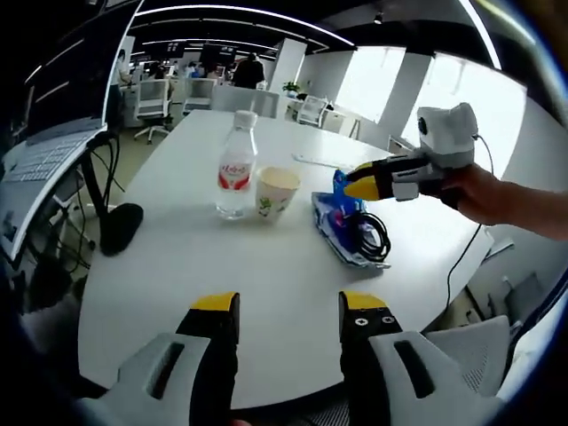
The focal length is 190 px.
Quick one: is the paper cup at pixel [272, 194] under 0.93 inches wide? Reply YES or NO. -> NO
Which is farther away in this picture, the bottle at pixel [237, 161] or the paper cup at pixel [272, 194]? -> paper cup
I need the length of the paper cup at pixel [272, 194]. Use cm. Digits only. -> 9.1
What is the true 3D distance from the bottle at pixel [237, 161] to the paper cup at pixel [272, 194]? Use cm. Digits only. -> 7.6
